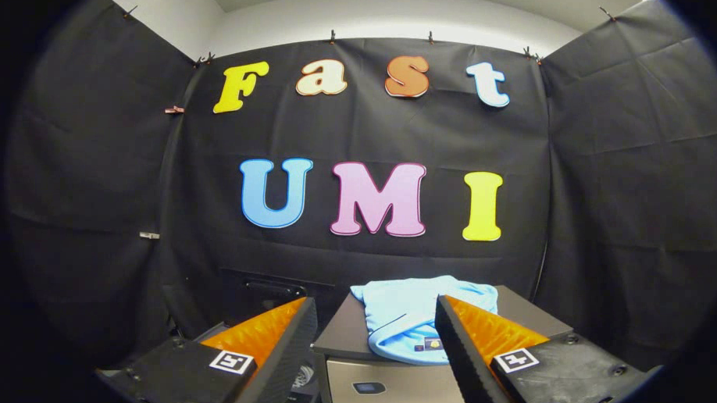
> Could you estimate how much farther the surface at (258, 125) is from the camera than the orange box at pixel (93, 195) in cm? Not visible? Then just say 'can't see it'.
can't see it
> Any idea how far the box-shaped cabinet at pixel (537, 320) is from the surface at (389, 59) in cm? Not visible? Then just say 'can't see it'.
123.2
